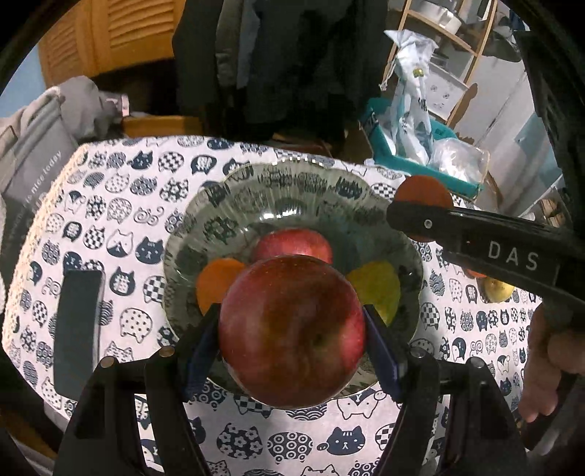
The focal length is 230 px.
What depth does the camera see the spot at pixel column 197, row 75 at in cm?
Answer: 35.6 cm
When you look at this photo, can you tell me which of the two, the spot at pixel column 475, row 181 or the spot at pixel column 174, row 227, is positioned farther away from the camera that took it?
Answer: the spot at pixel column 475, row 181
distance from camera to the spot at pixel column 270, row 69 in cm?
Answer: 32.3 cm
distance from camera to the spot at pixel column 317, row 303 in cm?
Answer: 8.3 cm
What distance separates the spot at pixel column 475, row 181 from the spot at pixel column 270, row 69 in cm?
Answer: 56.8 cm
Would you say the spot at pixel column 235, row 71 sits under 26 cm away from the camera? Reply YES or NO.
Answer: NO
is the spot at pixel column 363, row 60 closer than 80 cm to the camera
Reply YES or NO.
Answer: YES
